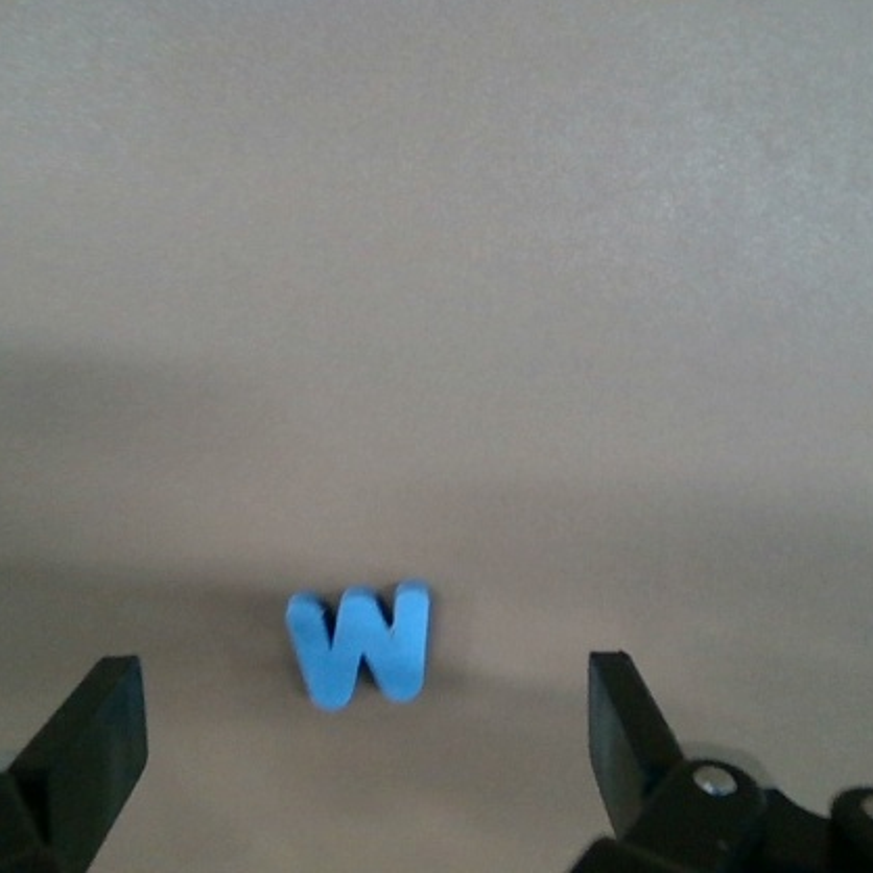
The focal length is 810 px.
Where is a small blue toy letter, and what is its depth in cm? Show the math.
Position in the image: (362, 633)
Opposite edges: (296, 654), (427, 639)
Size in the image = √((427 − 296)² + (654 − 639)²) = 132 px
True size ≈ 3.6 cm
Depth = focal length × true size / size in the image = 810 × 3.6 / 132 = 22.1 cm
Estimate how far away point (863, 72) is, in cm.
21.5
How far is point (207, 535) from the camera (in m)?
0.22
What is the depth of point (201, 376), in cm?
21.6
